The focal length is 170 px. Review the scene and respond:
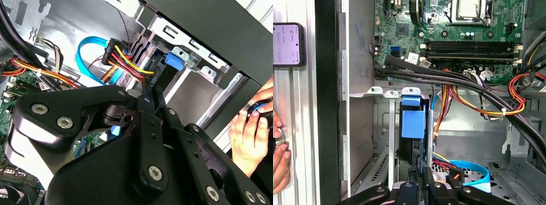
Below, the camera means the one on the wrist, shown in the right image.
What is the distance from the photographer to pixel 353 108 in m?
0.222

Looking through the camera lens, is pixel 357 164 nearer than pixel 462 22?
Yes

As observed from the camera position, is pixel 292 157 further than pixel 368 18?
Yes

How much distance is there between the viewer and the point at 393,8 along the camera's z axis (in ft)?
0.927

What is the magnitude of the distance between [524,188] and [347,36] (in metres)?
0.301

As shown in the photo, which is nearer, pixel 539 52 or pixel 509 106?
pixel 509 106

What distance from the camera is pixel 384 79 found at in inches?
11.81

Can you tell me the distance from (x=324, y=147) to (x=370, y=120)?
14.8 cm

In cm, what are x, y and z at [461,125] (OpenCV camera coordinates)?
(9.6, 3.8, 31.0)

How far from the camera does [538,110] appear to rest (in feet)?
0.765

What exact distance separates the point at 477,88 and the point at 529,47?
134 mm

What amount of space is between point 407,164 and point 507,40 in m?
0.255

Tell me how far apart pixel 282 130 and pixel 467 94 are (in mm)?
377

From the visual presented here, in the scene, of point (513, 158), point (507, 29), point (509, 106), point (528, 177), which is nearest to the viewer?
point (509, 106)

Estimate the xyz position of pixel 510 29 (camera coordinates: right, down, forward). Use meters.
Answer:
(0.161, -0.120, 0.266)

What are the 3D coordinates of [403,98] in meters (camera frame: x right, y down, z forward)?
(-0.005, -0.005, 0.153)

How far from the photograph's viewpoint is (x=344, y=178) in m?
0.159

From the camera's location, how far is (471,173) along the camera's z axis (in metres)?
0.284

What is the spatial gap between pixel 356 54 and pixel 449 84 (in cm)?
13.2

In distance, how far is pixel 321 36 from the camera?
0.464 ft

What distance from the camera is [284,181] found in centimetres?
33.7

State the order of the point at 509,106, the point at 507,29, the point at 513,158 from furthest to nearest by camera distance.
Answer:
the point at 513,158
the point at 507,29
the point at 509,106

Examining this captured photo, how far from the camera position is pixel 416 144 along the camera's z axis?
6.50 inches
